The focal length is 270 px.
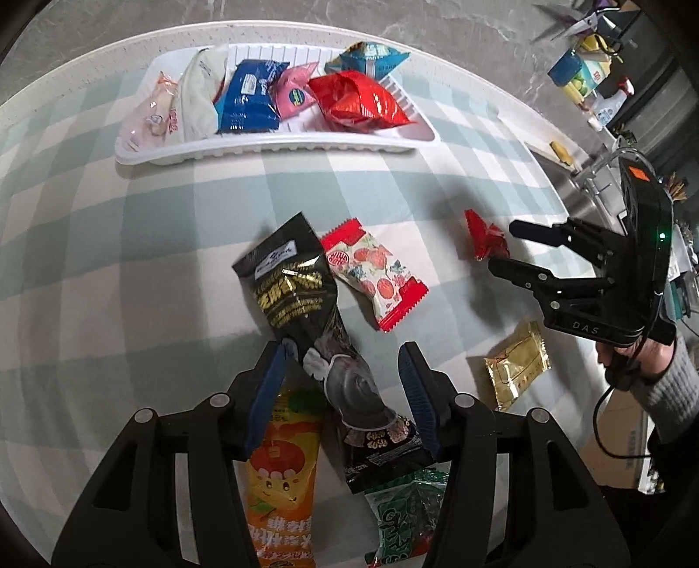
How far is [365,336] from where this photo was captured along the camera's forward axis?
0.16 m

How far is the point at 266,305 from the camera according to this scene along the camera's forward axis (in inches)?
4.97

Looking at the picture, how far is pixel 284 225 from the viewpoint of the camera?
0.14 metres

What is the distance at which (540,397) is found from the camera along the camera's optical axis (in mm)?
186

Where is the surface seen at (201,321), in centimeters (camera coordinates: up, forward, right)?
(-2.2, 13.1, -7.6)

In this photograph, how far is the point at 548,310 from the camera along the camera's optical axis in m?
0.14

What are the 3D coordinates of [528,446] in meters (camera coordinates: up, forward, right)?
(-0.046, 0.050, 0.053)

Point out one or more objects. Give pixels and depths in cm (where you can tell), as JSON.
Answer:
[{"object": "long black snack bag", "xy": [306, 306], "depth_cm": 12.0}, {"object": "red-and-white strawberry packet", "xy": [375, 275], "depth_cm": 15.6}, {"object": "gold packet", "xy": [517, 362], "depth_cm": 16.7}, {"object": "white tray", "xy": [271, 140], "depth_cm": 15.7}, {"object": "orange packet", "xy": [277, 472], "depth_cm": 9.6}, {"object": "green packet", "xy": [406, 511]}]

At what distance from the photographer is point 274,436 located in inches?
4.09

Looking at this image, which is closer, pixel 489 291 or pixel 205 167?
pixel 205 167

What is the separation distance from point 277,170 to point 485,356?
212mm

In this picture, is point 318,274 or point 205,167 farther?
point 205,167

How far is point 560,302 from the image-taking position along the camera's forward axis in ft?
0.44

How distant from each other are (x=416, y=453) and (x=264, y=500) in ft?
0.24

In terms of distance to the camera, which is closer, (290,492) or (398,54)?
(290,492)

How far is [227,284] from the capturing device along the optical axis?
14.4cm

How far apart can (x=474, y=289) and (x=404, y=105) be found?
0.20 m

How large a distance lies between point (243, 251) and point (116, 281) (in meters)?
0.09
